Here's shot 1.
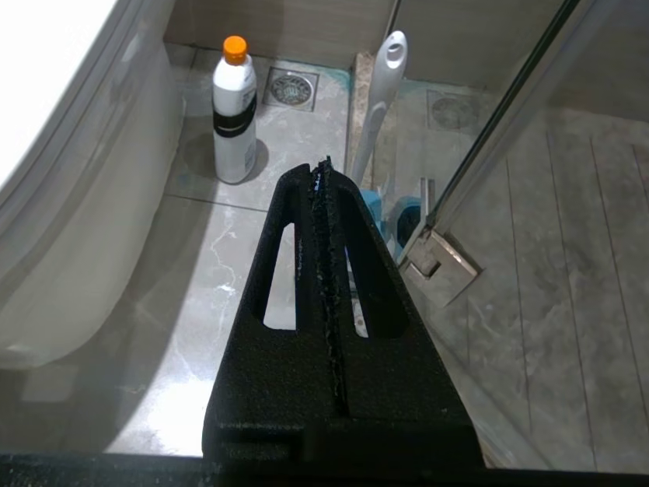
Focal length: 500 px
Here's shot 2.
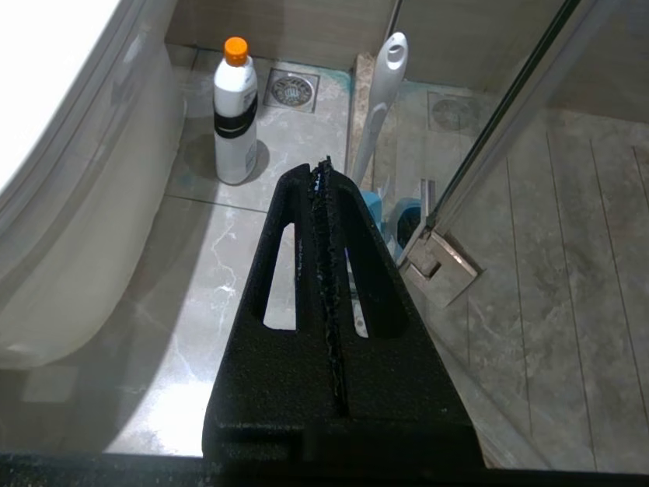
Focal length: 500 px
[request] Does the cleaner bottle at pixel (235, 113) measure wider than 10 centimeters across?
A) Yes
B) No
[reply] B) No
